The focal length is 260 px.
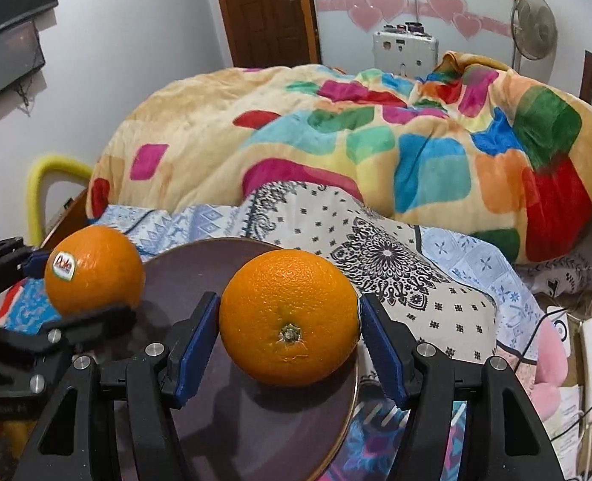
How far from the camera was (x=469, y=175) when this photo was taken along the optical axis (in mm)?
304

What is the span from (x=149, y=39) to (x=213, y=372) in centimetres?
201.5

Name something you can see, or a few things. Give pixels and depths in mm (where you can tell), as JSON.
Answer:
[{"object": "plate", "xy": [193, 266], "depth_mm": 193}, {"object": "power strip", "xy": [590, 352]}, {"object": "Dole orange", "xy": [96, 266], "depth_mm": 102}]

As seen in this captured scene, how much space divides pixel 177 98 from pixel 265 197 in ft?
1.565

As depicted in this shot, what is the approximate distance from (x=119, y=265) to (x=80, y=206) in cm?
65.6

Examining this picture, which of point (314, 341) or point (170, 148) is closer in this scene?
point (314, 341)

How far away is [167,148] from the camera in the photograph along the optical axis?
440 millimetres

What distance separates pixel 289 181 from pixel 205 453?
269mm

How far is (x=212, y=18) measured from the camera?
1765 millimetres

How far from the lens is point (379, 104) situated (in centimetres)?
59.1

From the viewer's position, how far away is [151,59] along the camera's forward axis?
1.276m

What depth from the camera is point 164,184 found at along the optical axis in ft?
1.320

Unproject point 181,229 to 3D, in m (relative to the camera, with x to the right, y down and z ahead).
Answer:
(-0.157, -0.015, 0.338)

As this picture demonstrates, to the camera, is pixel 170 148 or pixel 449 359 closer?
pixel 449 359

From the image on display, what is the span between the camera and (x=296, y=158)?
321 mm

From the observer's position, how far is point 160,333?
0.160 metres

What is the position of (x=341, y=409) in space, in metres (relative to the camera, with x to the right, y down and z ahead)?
(0.022, 0.081, 0.106)

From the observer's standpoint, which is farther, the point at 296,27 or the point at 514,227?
the point at 296,27
